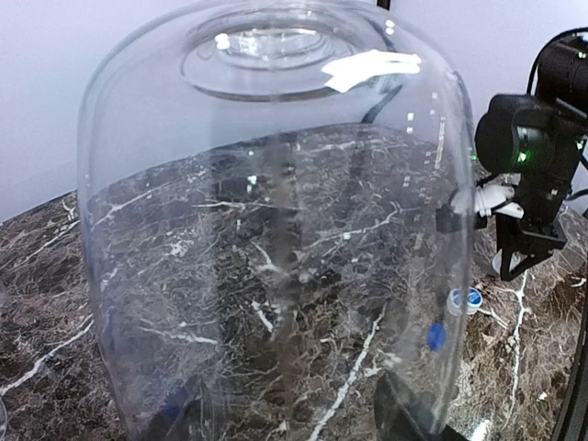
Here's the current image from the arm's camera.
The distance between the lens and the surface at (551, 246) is 0.254 m.
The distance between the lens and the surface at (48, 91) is 0.373 m.
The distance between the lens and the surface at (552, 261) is 0.384 m.
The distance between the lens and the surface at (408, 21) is 0.736 m.
